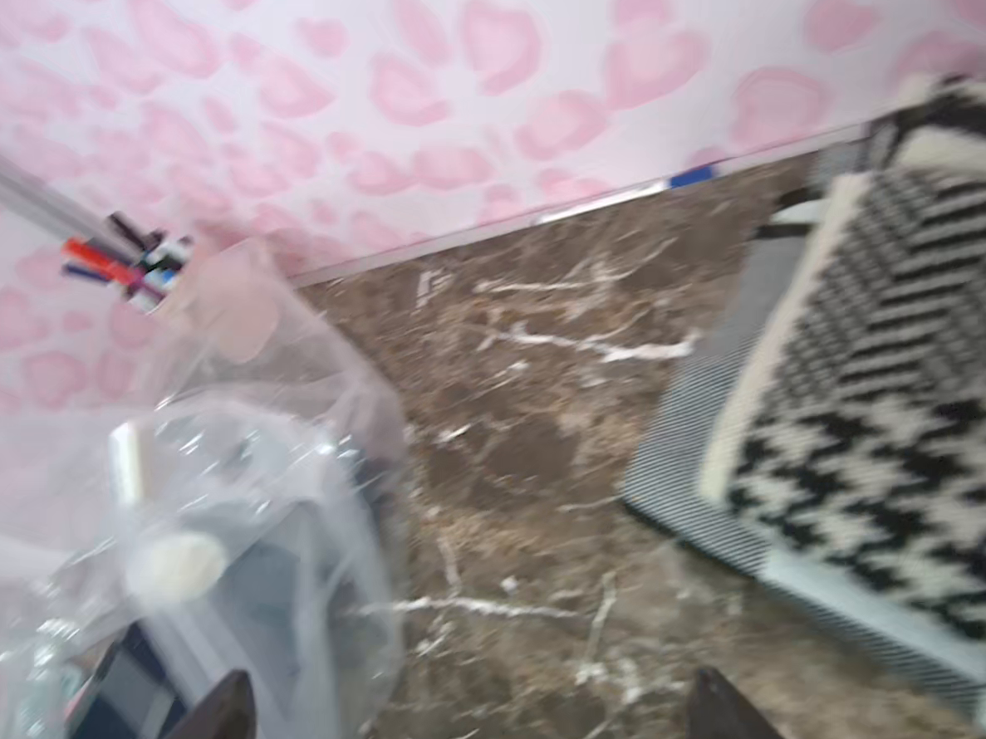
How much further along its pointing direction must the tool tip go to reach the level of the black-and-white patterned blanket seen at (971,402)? 109 mm forward.
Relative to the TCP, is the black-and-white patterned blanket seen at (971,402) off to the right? yes
